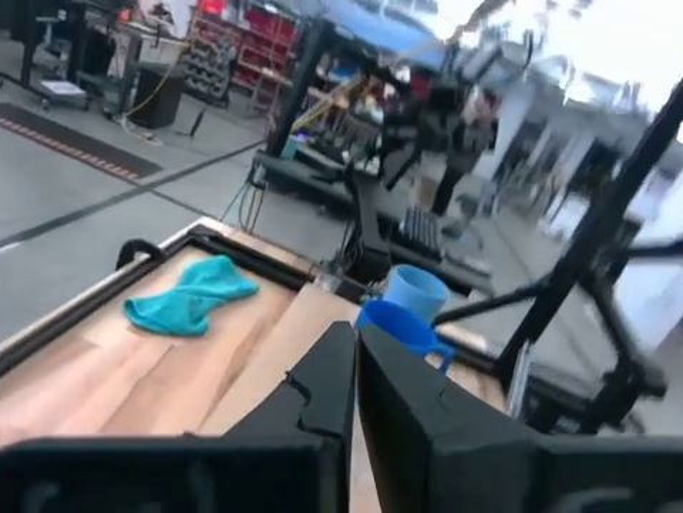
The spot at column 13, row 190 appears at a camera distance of 90.5 in.
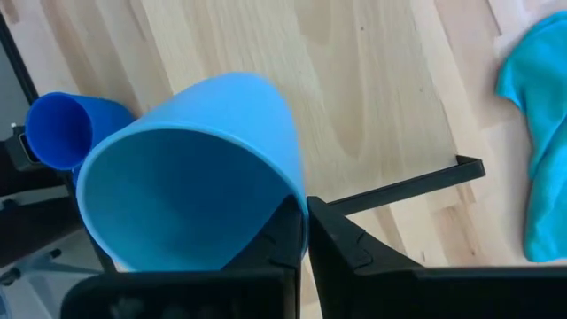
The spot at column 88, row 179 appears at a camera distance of 3.6 in.
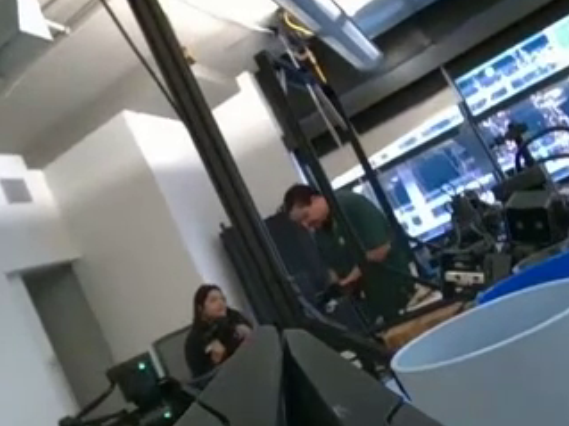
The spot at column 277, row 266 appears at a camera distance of 32.7 in.
